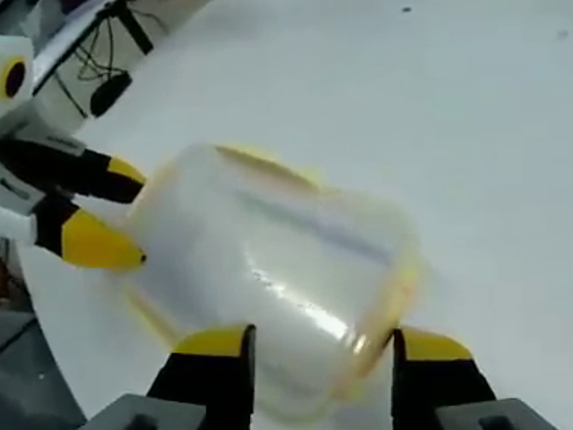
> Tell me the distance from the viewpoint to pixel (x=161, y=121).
387 millimeters.
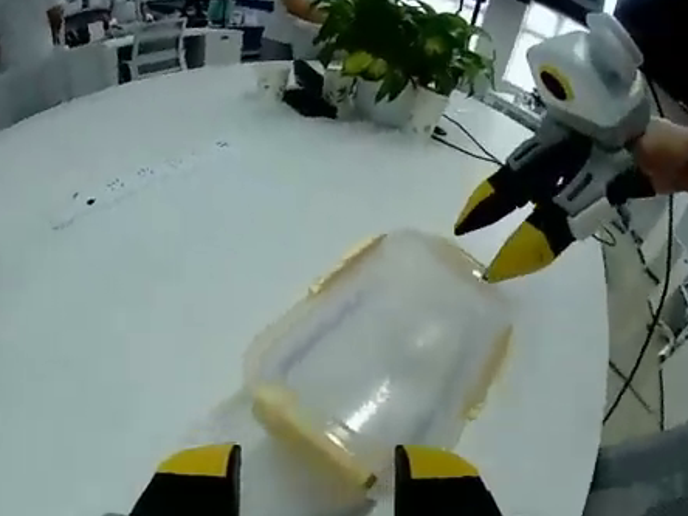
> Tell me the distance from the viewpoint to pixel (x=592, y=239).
589 millimeters.
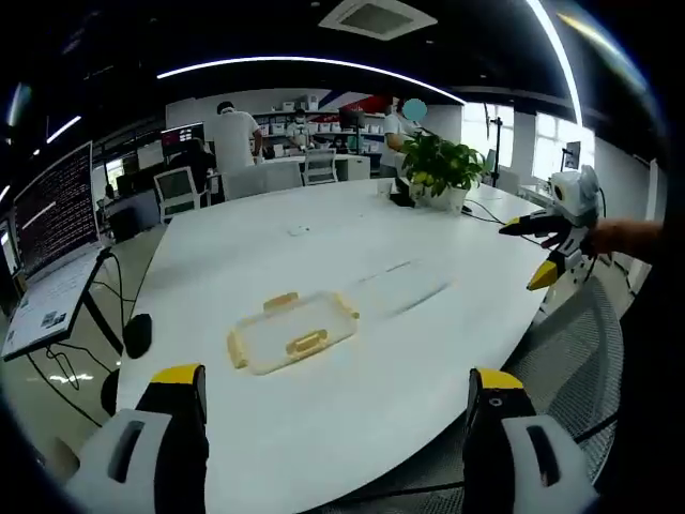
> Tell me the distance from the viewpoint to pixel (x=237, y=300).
387 millimeters.
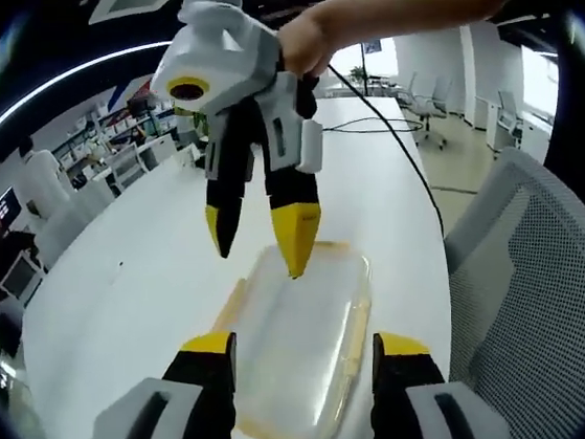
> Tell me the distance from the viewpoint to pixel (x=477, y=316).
171 millimeters.
